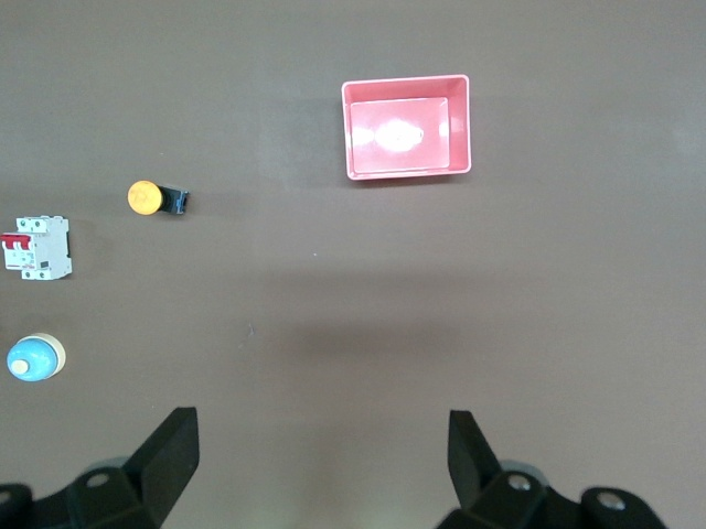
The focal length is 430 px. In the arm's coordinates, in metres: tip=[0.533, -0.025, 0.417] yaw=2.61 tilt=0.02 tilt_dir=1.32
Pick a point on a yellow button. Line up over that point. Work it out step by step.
Yellow button: at (143, 195)
Spot straight below the gripper: (342, 266)
Error right in the picture ≈ -0.225 m
Error up in the picture ≈ 0.096 m
Picture right, in the arm's axes = (cos(yaw), sin(yaw)) = (cos(2.61), sin(2.61)) = (-0.862, 0.507)
Picture up, in the arm's axes = (-sin(yaw), cos(yaw)) = (-0.507, -0.862)
Move = error right × picture right + error up × picture up = -0.225 × (-0.862, 0.507) + 0.096 × (-0.507, -0.862) = (0.145, -0.197) m
Goal = tip + move = (0.533, -0.025) + (0.145, -0.197) = (0.678, -0.222) m
Distance to move = √(0.145² + (-0.197)²) = 0.245 m
Lined up to begin with (within 0.02 m)? 0.245 ≥ 0.02, so no
